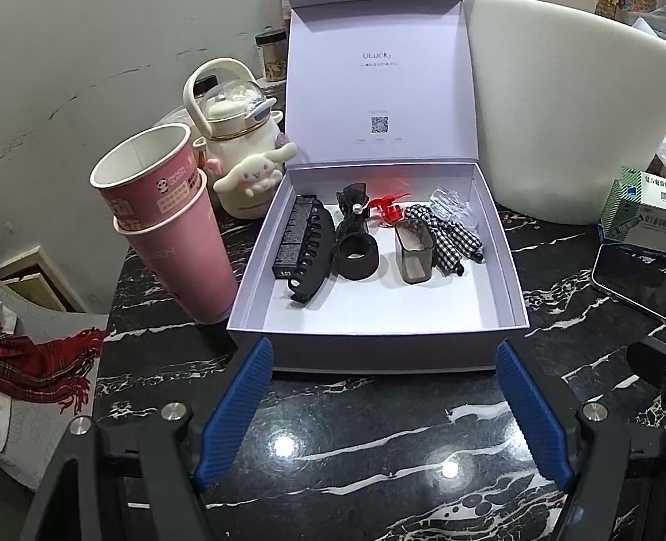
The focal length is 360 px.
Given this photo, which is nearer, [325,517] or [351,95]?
[325,517]

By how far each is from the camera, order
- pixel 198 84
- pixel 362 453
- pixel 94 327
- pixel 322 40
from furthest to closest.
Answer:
pixel 94 327
pixel 198 84
pixel 322 40
pixel 362 453

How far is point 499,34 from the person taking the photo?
28.8cm

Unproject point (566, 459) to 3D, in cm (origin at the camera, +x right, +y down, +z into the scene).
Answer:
(5.0, 4.4, 5.8)

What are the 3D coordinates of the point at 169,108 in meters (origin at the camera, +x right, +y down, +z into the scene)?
(-0.307, -0.283, 0.544)

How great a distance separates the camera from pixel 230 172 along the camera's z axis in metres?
0.360

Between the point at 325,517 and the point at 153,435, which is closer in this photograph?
the point at 153,435

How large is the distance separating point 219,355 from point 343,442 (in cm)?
13.9

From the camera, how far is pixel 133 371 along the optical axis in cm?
30.7

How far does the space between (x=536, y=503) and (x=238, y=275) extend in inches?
13.78

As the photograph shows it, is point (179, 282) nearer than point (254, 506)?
No

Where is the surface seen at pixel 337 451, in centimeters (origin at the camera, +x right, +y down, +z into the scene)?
(0.0, 13.5, 23.8)

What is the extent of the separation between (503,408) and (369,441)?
105 millimetres

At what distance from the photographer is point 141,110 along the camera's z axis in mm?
535

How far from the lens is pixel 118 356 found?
0.323 m

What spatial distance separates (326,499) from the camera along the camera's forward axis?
21.4 cm

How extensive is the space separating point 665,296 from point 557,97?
247 mm

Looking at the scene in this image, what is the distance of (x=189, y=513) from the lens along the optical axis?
52mm

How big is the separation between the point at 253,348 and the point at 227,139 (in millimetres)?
304

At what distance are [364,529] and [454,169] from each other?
0.362 metres

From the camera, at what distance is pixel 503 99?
323 mm

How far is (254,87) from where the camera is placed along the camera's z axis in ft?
1.155

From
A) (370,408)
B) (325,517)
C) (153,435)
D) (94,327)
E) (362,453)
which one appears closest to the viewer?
(153,435)
